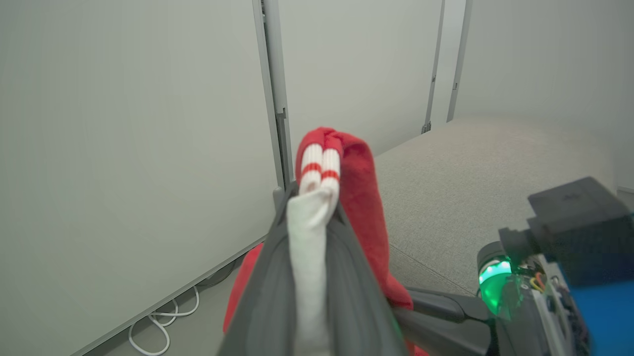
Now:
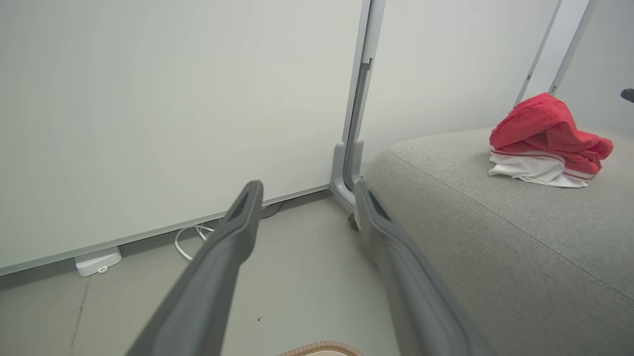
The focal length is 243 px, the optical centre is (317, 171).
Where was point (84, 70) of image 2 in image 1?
out of view
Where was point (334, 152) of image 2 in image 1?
[273, 198]
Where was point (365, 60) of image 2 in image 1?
[279, 110]
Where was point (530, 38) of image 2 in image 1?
[426, 48]
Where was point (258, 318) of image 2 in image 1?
out of view
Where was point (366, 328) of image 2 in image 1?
out of view
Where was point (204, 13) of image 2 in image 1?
[97, 118]
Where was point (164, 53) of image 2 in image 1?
[63, 168]
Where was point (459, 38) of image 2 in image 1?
[362, 66]
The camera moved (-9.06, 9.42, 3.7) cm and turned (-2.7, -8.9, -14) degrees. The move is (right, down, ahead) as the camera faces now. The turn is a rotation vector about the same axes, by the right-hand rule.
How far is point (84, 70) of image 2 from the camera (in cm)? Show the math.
In image 1: out of view, so can't triangulate
Depth by eye ≈ 40.8 cm
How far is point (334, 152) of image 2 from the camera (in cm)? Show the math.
In image 1: (273, 198)
Lens distortion: small
With the camera's turn undone = (273, 198) rotated by (2.7, 8.9, 14) degrees = (307, 180)
Shift in y = 180 − 152 = 28 px
Pixels from centre = 180 − 171 = 9 px
Depth = (focal length × move down − pixels from centre × move ahead) ÷ shift = (243 × 9.42 − 9 × 3.7) ÷ 28 = (2289.06 − 33.3) ÷ 28 = 2255.76 ÷ 28 = 80.6 cm
